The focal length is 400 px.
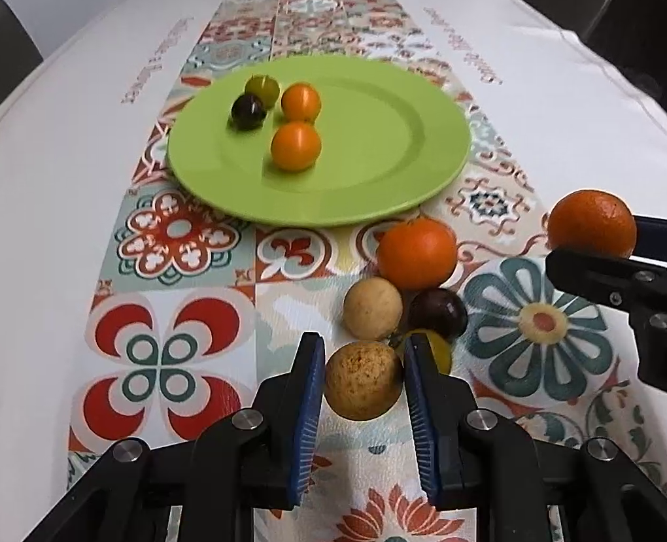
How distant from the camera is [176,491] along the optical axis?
6.7 cm

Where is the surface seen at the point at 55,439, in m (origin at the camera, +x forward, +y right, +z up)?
(0.156, -0.142, -0.088)

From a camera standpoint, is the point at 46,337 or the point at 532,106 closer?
the point at 46,337

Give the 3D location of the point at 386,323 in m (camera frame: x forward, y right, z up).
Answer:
(0.178, 0.023, -0.024)

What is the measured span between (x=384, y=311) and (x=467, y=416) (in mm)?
99

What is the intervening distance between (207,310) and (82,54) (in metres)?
0.53

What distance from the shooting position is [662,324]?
0.256 feet

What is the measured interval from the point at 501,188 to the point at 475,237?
5.6cm

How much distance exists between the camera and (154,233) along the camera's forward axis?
23.7 cm

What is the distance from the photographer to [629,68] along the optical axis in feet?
5.29

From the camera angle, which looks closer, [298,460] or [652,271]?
[298,460]

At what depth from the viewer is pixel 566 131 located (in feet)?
1.03

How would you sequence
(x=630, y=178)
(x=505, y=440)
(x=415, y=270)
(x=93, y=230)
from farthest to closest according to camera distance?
(x=630, y=178) → (x=93, y=230) → (x=415, y=270) → (x=505, y=440)

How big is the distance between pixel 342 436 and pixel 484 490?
107mm

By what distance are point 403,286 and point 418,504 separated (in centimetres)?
10.1

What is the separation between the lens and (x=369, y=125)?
0.965 feet

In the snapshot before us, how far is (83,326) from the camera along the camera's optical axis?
0.20 metres

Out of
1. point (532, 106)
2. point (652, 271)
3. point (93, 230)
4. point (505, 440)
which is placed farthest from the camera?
point (532, 106)

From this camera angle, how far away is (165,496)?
0.07 metres

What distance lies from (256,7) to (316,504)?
0.64 metres

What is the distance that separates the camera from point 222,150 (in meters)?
0.27

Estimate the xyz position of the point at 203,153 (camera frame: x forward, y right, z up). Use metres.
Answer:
(0.260, -0.091, 0.079)

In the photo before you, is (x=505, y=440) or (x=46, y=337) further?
(x=46, y=337)
